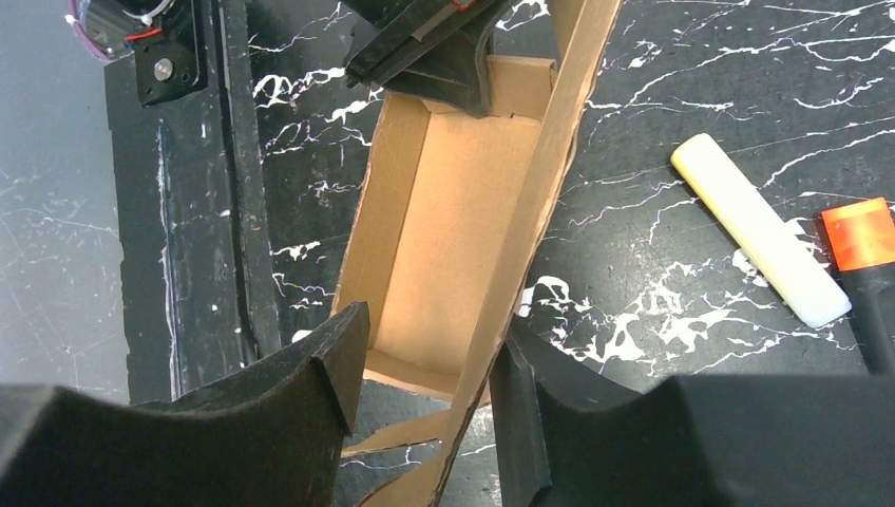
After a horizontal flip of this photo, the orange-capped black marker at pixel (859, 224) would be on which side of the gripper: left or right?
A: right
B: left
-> B
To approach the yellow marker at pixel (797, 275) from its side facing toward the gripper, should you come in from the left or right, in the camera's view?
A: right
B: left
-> B
